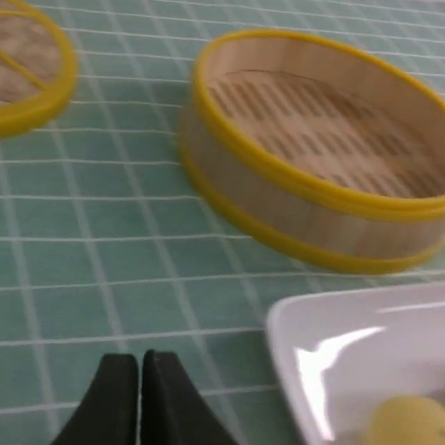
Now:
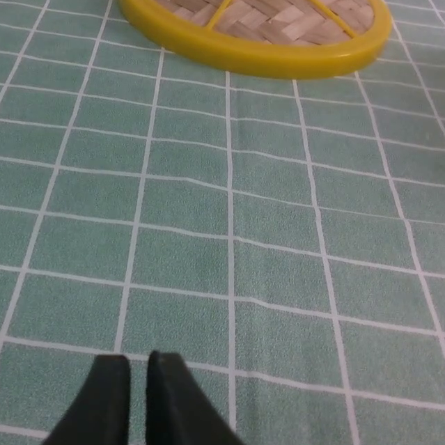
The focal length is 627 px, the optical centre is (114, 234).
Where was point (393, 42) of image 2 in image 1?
[83, 79]
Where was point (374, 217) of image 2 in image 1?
[76, 287]
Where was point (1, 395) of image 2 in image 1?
out of view
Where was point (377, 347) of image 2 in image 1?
hidden
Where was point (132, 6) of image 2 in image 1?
out of view
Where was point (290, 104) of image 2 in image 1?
out of view
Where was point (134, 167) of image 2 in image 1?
out of view
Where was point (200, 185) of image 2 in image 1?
out of view
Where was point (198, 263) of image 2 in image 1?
out of view
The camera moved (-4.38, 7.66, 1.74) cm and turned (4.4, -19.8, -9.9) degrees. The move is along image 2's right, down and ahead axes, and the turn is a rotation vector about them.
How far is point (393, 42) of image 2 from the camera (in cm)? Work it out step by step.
Same point in image 1: (83, 79)
Lens distortion: small
Without the rotation = (83, 79) rotated by (-4.4, 19.8, 9.9) degrees = (328, 139)
Parallax in y = 139 - 42 = 97 px
Pixels from centre = 139 - 234 = -95 px
Depth = (focal length * move down - pixels from centre * move ahead) / parallax = (627 * 7.66 - (-95) * 1.74) / 97 = (4802.82 - (-165.3)) / 97 = 4968.12 / 97 = 51.2 cm
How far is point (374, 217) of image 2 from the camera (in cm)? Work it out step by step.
Same point in image 1: (76, 287)
Lens distortion: small
Without the rotation = (76, 287) rotated by (-4.4, 19.8, 9.9) degrees = (284, 351)
Parallax in y = 351 - 217 = 134 px
Pixels from centre = 351 - 234 = 117 px
Depth = (focal length * move down - pixels from centre * move ahead) / parallax = (627 * 7.66 - 117 * 1.74) / 134 = (4802.82 - 203.58) / 134 = 4599.24 / 134 = 34.3 cm
